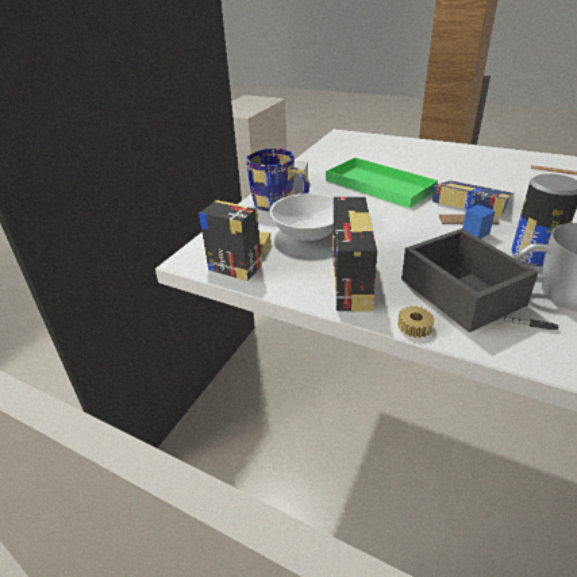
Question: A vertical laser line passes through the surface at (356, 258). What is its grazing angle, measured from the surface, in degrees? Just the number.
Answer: 1

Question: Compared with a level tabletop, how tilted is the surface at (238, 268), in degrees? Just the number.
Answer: 90

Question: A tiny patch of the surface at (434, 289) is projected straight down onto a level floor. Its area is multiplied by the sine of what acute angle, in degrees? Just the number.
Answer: 0

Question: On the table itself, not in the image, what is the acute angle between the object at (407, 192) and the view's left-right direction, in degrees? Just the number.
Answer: 44

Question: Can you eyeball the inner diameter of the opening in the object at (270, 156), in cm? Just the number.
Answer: 8

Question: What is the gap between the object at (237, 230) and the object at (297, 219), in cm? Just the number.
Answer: 6

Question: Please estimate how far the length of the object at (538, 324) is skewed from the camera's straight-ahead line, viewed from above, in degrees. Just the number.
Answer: 71

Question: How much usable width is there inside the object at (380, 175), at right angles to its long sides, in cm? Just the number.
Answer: 10

